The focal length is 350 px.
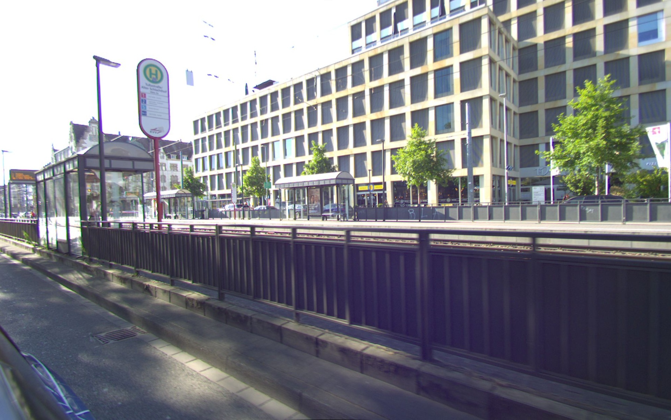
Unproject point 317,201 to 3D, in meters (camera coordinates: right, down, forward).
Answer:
(-0.90, -0.48, 23.84)

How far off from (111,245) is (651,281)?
883 centimetres

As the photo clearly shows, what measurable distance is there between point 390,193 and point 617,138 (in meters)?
22.3

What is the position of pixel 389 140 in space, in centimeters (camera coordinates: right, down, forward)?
(694, -770, 4079)

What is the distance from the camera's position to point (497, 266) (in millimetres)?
5338

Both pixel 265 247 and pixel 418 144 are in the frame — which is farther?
pixel 418 144

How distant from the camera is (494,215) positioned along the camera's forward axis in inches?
647

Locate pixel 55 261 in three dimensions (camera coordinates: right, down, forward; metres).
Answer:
(-7.81, 1.45, 9.89)

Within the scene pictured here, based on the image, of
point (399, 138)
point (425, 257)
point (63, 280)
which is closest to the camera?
point (425, 257)

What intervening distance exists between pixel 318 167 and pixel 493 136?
59.2 feet

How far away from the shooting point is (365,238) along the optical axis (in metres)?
15.0

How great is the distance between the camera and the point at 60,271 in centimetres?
838

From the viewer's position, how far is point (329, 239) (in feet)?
47.3

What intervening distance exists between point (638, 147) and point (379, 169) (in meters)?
24.9

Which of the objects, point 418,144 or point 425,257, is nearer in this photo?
point 425,257

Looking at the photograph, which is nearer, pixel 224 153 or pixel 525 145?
pixel 525 145

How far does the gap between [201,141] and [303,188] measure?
171ft

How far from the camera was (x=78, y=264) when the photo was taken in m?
8.33

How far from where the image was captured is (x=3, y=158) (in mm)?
19370

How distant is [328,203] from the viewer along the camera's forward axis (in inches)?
913

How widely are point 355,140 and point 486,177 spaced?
1669 centimetres

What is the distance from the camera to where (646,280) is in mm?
4144

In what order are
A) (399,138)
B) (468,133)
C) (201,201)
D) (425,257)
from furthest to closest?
(201,201) > (399,138) > (468,133) > (425,257)
